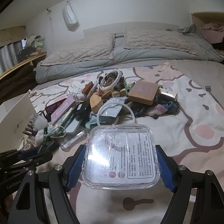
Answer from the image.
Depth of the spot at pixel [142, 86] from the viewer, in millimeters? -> The spot at pixel [142, 86] sits about 261 millimeters away.
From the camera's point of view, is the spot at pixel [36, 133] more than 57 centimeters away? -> Nope
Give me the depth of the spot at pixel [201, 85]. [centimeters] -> The depth is 31.8 centimeters.
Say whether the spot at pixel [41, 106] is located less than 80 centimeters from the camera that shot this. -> Yep
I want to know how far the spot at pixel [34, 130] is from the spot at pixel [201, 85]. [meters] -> About 0.627 meters.
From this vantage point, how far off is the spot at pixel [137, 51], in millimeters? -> The spot at pixel [137, 51] sits about 739 millimeters away.
